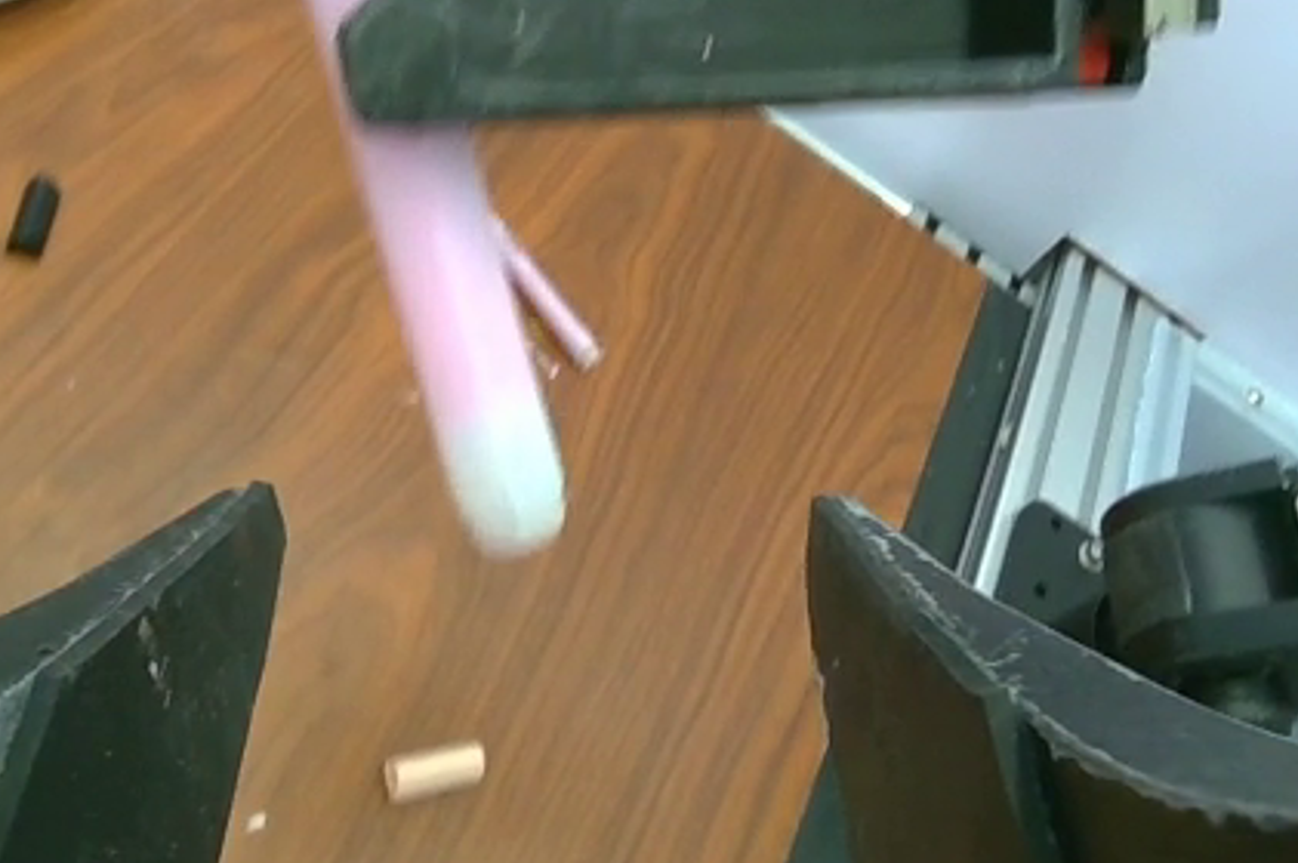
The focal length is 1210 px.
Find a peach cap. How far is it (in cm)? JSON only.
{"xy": [436, 768], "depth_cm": 38.4}
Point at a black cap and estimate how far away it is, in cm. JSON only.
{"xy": [35, 217], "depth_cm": 43.6}
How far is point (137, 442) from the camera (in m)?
0.411
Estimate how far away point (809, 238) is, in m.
0.615
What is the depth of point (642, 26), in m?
0.136
